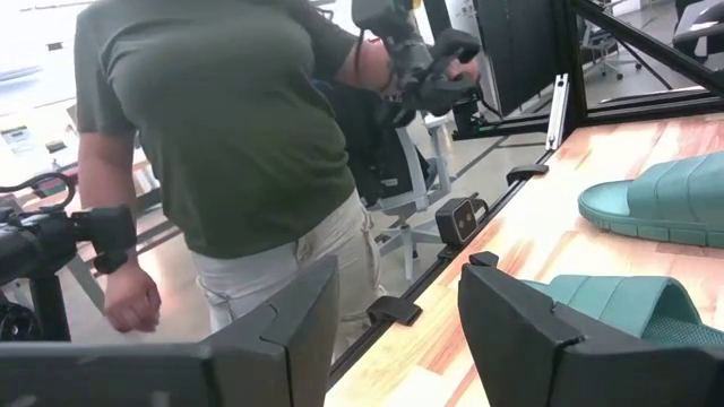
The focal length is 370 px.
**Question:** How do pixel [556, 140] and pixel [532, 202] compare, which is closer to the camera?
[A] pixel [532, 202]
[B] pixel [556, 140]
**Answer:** A

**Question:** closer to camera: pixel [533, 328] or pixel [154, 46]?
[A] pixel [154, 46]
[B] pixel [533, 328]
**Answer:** B

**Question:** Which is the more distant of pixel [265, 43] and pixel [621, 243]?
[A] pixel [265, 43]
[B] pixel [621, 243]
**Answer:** A

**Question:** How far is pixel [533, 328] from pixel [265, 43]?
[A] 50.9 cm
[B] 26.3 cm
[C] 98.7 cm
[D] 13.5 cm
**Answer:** A

